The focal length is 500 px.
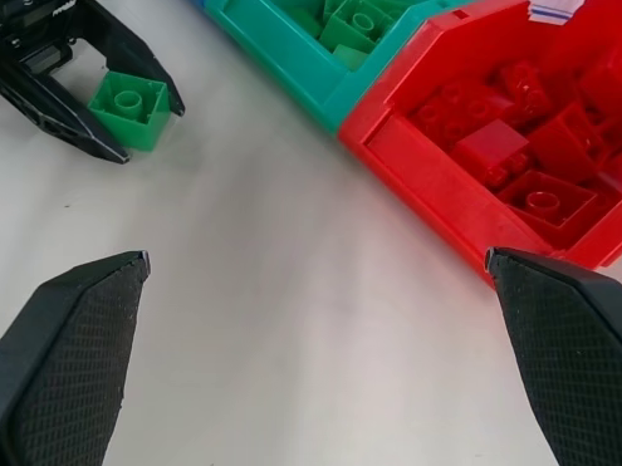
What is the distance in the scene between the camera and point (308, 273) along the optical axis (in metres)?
0.22

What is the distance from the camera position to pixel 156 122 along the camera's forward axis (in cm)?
23.7

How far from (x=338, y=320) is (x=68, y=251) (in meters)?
0.12

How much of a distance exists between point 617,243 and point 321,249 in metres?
0.12

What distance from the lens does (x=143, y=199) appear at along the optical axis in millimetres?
233

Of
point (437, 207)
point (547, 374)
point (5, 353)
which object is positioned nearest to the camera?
point (5, 353)

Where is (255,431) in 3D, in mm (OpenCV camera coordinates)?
(-20, 72, 181)

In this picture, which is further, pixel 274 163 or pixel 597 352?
pixel 274 163

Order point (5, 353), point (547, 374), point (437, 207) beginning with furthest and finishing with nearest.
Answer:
point (437, 207) > point (547, 374) > point (5, 353)

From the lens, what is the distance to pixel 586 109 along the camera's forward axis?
10.79 inches

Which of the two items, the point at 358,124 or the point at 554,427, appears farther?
the point at 358,124

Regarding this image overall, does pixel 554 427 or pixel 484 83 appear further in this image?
pixel 484 83

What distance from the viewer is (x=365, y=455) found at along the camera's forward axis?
0.595 feet

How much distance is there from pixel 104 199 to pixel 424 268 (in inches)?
5.98

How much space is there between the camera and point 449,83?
24.6 cm

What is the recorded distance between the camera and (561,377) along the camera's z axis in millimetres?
78

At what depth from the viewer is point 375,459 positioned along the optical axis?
0.594 ft

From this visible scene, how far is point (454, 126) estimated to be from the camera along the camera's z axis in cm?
23.6

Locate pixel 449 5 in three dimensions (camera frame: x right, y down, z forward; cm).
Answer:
(6.3, -10.4, 22.7)

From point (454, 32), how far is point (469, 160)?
57 millimetres

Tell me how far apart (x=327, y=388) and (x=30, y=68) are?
7.77 inches

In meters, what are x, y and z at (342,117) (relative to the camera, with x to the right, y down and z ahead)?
(0.015, -0.054, 0.234)

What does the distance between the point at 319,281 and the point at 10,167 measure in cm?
15.8
